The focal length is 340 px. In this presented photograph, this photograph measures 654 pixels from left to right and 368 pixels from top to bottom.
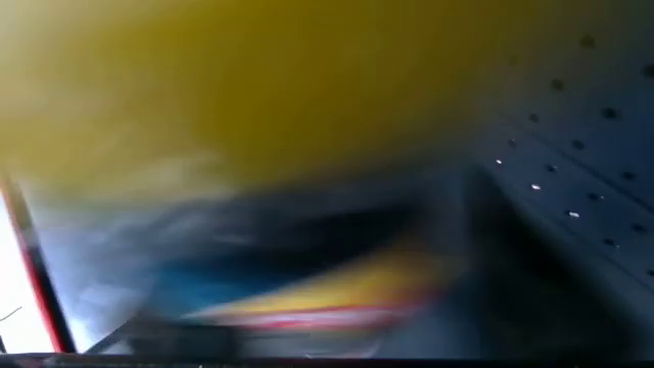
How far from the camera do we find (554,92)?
17.1 centimetres

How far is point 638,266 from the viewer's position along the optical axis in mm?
186

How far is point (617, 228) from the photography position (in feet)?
0.598

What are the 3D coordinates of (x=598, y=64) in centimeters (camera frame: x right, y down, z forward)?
(12.0, -5.4, 14.8)

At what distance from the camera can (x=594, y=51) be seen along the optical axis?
0.481ft

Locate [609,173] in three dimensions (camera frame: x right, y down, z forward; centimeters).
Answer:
(14.3, -0.6, 16.9)

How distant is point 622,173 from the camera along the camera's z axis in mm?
166

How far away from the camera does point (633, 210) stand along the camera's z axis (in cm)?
17.2

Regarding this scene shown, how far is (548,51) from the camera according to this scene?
0.533 feet

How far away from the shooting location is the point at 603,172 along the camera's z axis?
171mm
